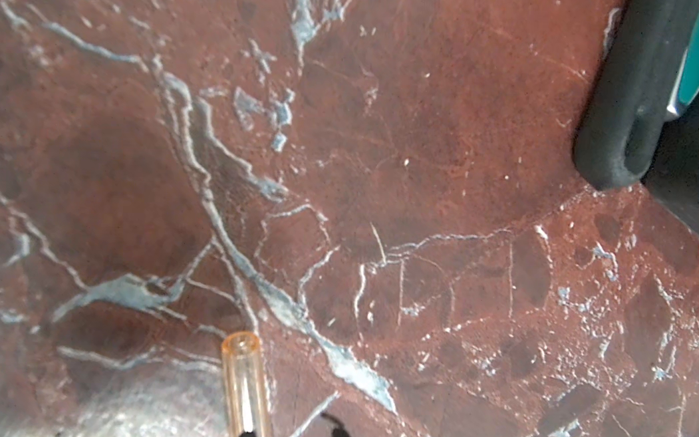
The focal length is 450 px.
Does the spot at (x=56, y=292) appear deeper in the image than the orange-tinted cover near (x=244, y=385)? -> no
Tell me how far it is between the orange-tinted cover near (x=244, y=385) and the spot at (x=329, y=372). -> 3 cm
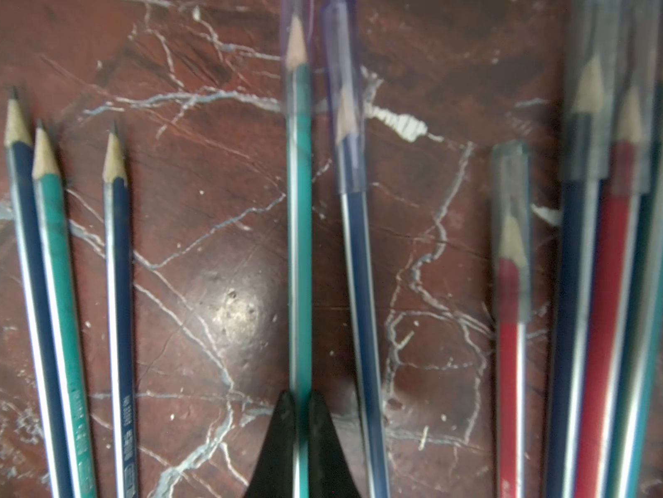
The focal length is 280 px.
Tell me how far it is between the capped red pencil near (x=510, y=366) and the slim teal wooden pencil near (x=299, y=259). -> 7 cm
